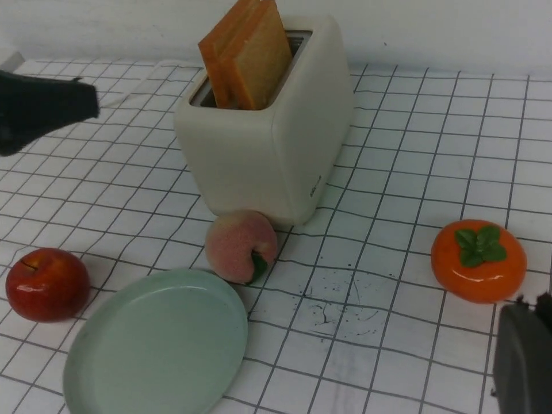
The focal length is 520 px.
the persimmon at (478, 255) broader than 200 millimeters nope
